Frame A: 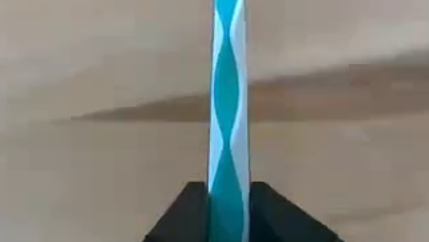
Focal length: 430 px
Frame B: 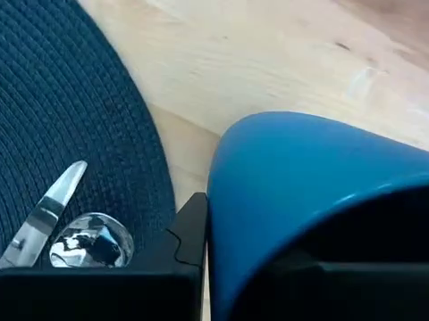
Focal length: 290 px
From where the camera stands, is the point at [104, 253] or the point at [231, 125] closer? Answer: The point at [104, 253].
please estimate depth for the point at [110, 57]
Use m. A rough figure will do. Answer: Approximately 0.15 meters.
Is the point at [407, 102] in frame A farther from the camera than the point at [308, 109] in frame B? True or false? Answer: False.
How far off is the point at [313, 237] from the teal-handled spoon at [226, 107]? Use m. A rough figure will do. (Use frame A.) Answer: Approximately 0.03 meters.
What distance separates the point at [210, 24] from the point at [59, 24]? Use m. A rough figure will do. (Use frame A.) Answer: Approximately 0.05 meters.
